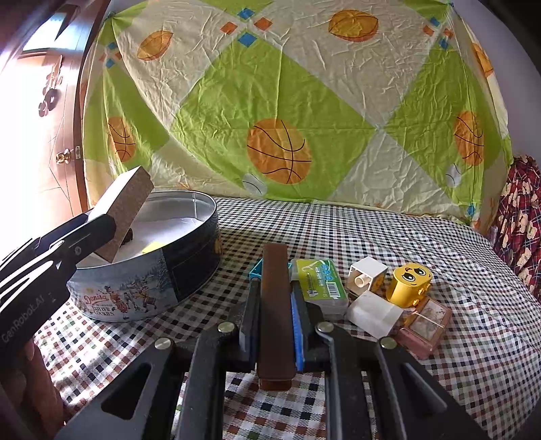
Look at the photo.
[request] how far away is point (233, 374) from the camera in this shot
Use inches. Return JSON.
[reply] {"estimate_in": 5.0}
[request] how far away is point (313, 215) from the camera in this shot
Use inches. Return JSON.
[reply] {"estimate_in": 17.6}
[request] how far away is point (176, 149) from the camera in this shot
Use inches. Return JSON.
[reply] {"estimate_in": 20.1}
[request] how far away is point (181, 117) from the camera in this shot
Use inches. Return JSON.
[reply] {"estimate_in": 17.8}
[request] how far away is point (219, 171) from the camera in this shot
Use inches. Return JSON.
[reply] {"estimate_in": 20.7}
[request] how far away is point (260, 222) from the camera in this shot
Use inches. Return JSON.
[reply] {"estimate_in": 15.9}
